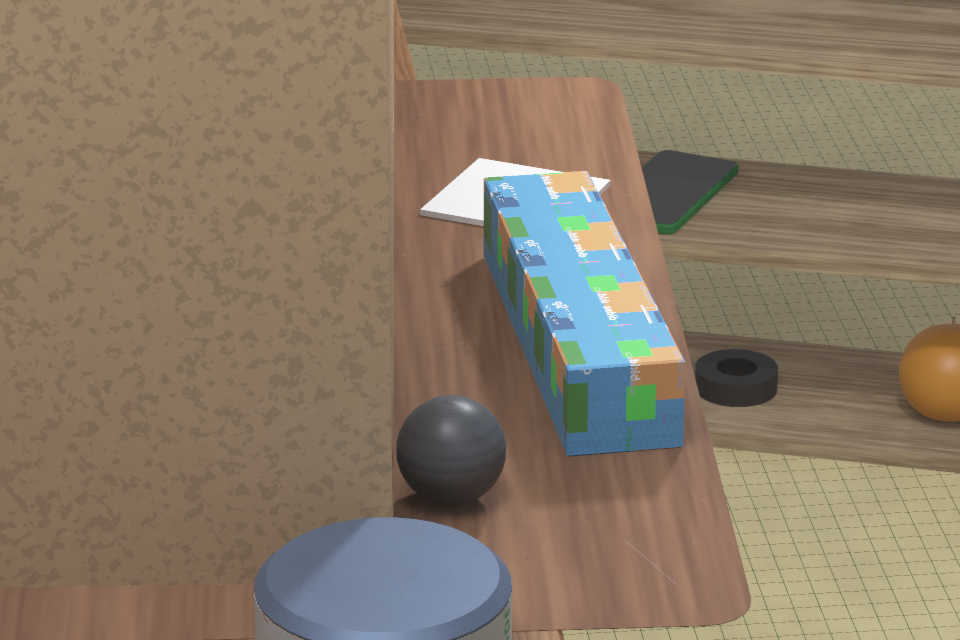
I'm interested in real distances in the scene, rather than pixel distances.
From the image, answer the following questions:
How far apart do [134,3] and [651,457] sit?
0.960 ft

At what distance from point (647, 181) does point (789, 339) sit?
0.754ft

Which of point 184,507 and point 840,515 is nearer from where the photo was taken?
point 184,507

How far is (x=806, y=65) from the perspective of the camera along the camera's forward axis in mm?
2496

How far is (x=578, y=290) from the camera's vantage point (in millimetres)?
1333

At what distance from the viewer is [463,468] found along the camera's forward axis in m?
1.230

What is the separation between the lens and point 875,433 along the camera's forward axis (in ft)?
8.648

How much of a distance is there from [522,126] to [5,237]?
0.480 metres

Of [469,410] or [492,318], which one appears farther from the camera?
[492,318]

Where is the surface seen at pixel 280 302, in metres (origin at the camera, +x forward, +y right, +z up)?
(1.154, -0.067, 0.006)

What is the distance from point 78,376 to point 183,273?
5.3 cm

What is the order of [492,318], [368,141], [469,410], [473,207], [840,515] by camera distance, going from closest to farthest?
[368,141] < [469,410] < [492,318] < [473,207] < [840,515]

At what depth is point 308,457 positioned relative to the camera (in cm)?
117.9

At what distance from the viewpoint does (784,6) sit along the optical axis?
102.23 inches

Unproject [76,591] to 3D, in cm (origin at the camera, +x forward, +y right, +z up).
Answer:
(119.5, -14.0, -9.4)

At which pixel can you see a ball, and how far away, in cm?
(451, 450), 122.8 cm

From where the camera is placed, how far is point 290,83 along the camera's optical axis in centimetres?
112.1

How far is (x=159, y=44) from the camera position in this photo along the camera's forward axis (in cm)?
111.4
